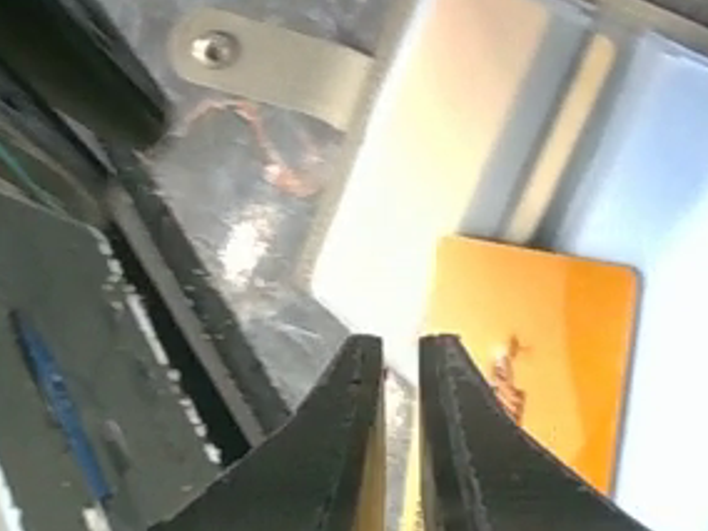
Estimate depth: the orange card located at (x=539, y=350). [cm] Around 22.2 centimetres.
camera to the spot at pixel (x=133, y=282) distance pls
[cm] Around 37.5 centimetres.
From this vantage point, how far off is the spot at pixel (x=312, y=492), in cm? Around 8.9 centimetres.
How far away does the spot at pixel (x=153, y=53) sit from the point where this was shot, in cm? Around 37.2 centimetres.
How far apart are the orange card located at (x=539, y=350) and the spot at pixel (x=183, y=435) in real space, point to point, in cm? Around 15.7 centimetres.
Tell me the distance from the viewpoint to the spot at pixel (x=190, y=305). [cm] Around 35.1 centimetres.
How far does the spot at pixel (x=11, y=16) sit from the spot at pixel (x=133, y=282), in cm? Around 21.9 centimetres.
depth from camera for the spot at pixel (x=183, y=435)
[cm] Around 34.4 centimetres.
